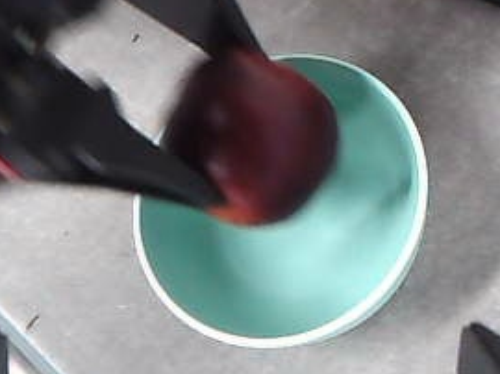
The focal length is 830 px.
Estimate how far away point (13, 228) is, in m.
0.43
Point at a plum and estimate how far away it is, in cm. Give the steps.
Location: (263, 136)
Opposite edges: (188, 75), (308, 195)
Apparent size = sqrt((308 - 188)^2 + (195 - 75)^2) = 170 px
Real size ≈ 5.5 cm
Depth = focal length * real size / apparent size = 830 * 5.5 / 170 = 26.9 cm
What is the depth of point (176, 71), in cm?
43.0
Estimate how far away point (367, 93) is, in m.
0.33
